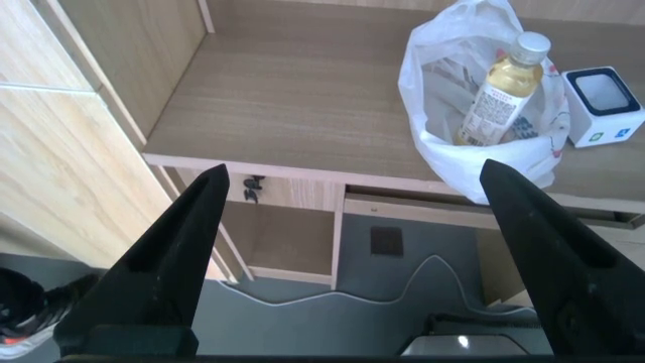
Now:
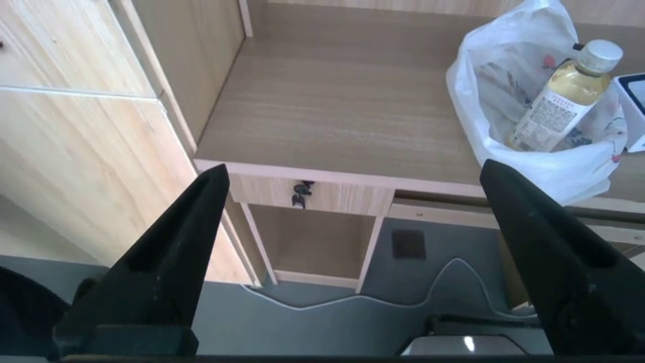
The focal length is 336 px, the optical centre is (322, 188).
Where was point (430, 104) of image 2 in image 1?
[384, 99]
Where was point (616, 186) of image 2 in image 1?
[559, 180]
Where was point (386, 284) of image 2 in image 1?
[362, 281]
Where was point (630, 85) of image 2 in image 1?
[578, 80]
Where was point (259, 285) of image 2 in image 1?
[235, 281]
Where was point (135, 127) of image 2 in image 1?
[80, 121]
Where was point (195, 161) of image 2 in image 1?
[144, 156]
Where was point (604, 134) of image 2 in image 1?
[548, 128]
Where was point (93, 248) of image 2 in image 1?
[65, 244]
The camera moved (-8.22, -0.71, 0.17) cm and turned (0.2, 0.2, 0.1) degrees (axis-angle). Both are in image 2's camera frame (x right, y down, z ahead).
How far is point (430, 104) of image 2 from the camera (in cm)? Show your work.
Match in image 1: (384, 99)
Lens distortion: small
Without the rotation = (384, 99) rotated by (-0.2, -0.2, -0.1) degrees = (383, 100)
Shift in x = 383 - 430 = -47 px
Pixels from centre = 383 - 322 = 61 px
Depth = (focal length × move right - pixels from centre × move ahead) / shift = (336 × (-8.22) - 61 × 0.17) / (-47) = (-2761.92 - 10.37) / (-47) = -2772.29 / (-47) = 59.0 cm
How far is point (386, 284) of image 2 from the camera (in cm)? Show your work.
Match in image 1: (362, 281)
Lens distortion: small
Without the rotation = (362, 281) rotated by (-0.2, -0.2, -0.1) degrees = (361, 282)
Shift in x = 361 - 386 = -25 px
Pixels from centre = 361 - 322 = 39 px
Depth = (focal length × move right - pixels from centre × move ahead) / shift = (336 × (-8.22) - 39 × 0.17) / (-25) = (-2761.92 - 6.63) / (-25) = -2768.55 / (-25) = 110.7 cm
